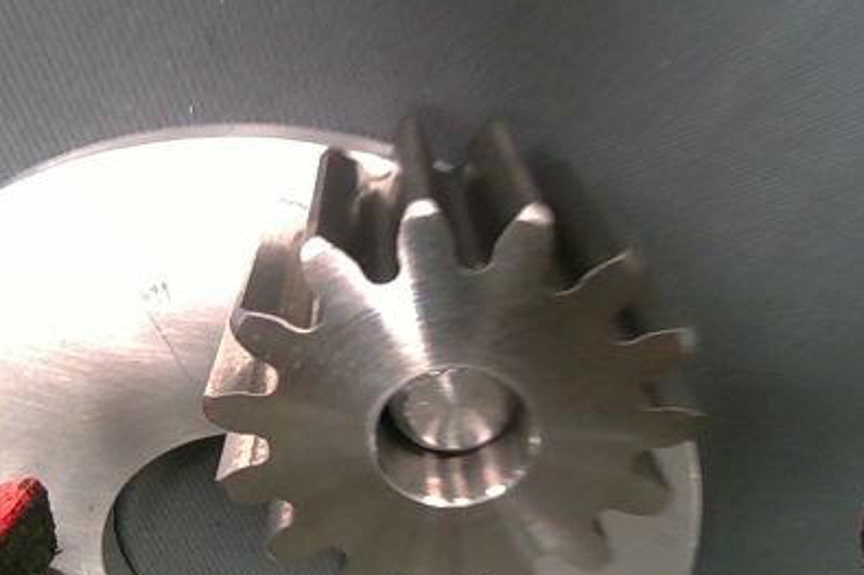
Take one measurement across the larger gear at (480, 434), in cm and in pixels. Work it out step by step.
Actual span: about 5.2 cm
Opposite edges: (283, 237), (606, 560)
Span in pixels = sqrt((606 - 283)^2 + (560 - 237)^2) = 457 px
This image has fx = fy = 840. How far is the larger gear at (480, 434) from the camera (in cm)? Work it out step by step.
Distance from the camera = focal length * actual span / span in pixels = 840 * 5.2 / 457 = 9.6 cm
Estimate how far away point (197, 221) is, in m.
0.105
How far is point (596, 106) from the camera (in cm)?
10.6
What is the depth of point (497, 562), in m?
0.090
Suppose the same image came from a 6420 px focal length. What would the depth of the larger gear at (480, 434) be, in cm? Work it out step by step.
Distance from the camera = focal length * actual span / span in pixels = 6420 * 5.2 / 457 = 73.1 cm
